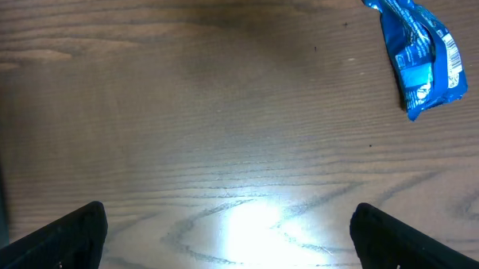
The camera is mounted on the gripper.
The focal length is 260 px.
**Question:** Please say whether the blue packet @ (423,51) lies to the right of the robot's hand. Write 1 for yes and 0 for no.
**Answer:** 1

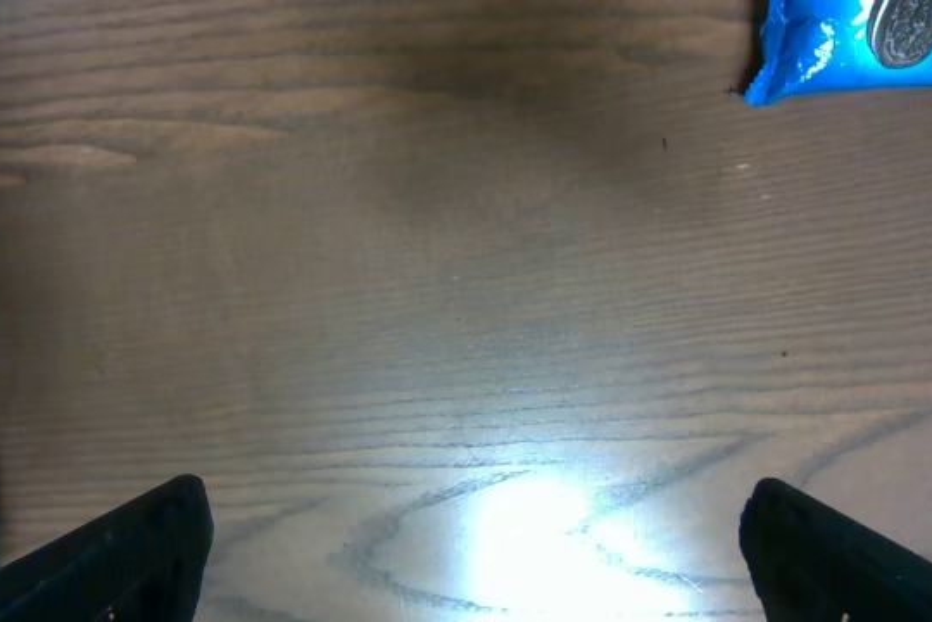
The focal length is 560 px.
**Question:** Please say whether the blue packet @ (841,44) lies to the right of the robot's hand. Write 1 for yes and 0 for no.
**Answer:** 1

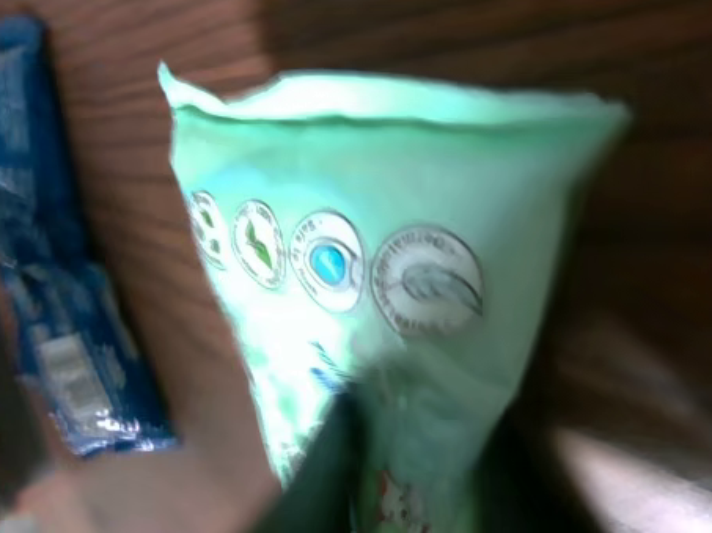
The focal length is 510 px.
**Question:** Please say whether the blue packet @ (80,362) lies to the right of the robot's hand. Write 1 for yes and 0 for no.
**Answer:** 0

